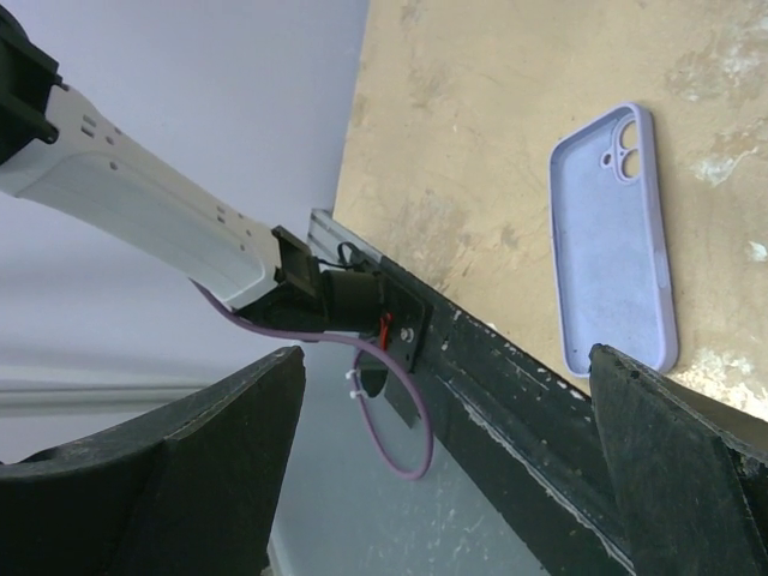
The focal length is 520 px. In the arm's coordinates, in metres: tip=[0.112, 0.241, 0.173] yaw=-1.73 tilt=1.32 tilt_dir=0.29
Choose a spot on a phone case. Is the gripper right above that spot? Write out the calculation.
Phone case: pixel (616, 309)
Where the gripper would land: (758, 398)
Gap right in the picture ≈ -0.068 m
Gap up in the picture ≈ 0.053 m
Picture right, in the arm's axes = (cos(yaw), sin(yaw)) = (cos(-1.73), sin(-1.73)) = (-0.159, -0.987)
Picture up, in the arm's axes = (-sin(yaw), cos(yaw)) = (0.987, -0.159)
Move = gap right × picture right + gap up × picture up = -0.068 × (-0.159, -0.987) + 0.053 × (0.987, -0.159) = (0.063, 0.059) m
Target = tip + move = (0.112, 0.241) + (0.063, 0.059) = (0.175, 0.300) m
Length of the move = √(0.063² + 0.059²) = 0.086 m
Lined up (within 0.02 m)? 0.086 ≥ 0.02, so no
